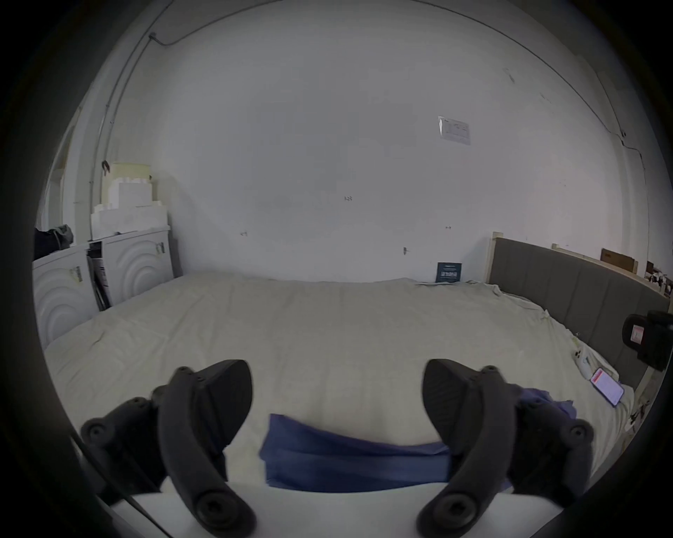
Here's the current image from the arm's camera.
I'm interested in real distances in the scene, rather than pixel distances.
What's the straight distance from pixel [173, 181] over to pixel [250, 267]? Tell me briefly.
=> roughly 95.2 centimeters
Which is more close to camera, pixel [416, 409] or pixel [173, 181]? Tell me briefly.
=> pixel [416, 409]
Could you figure out which of pixel [247, 161] and pixel [206, 292] is farther away? Tell me briefly.
=> Farther: pixel [247, 161]
